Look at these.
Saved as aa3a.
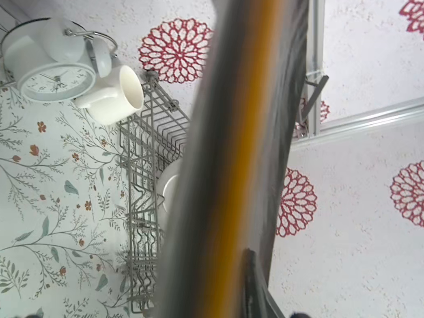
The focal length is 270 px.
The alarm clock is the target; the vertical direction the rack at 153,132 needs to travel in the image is up.
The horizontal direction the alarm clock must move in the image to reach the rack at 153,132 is right.
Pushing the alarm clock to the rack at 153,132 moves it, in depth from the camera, farther
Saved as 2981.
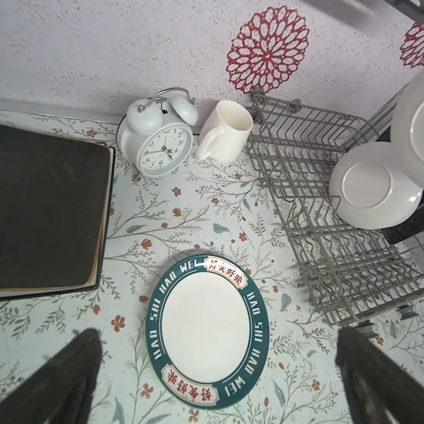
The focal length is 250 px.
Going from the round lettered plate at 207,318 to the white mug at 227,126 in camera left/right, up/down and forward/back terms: 27 mm right, 275 mm up and 91 mm forward.
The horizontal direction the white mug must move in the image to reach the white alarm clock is left.
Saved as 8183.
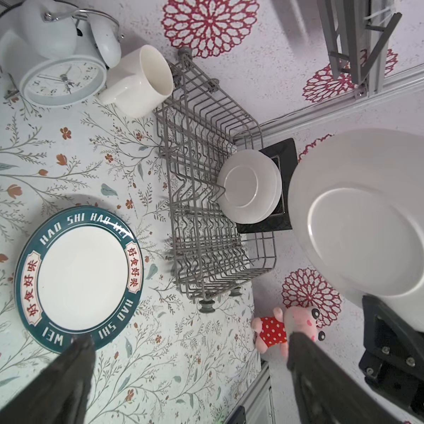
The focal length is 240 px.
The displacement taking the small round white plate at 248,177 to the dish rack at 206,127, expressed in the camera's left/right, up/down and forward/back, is 105 mm left, 132 mm up and 43 mm forward.
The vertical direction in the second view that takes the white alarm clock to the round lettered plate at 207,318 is down.
